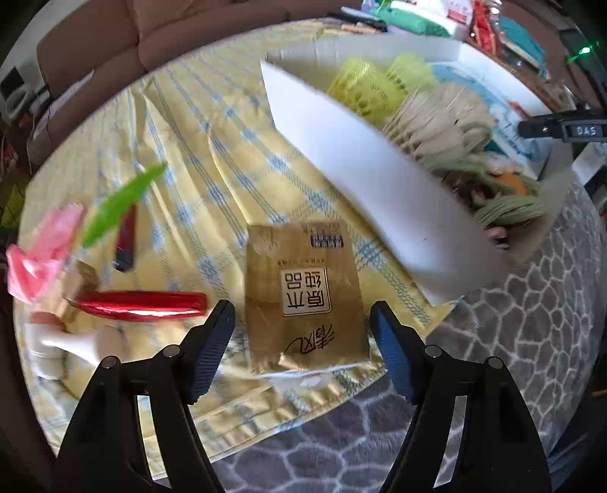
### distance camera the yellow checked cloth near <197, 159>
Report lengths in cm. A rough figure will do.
16

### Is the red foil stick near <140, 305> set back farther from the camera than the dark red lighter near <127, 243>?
no

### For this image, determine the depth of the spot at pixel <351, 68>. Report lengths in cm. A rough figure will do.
13

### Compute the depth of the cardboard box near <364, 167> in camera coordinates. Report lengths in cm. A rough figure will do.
11

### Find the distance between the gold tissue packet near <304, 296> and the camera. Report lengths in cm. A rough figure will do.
12

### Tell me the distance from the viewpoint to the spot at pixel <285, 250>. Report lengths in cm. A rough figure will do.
13

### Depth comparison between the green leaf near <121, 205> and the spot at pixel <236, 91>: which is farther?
spot at pixel <236, 91>

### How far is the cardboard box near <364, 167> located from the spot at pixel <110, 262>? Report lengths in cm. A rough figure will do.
18

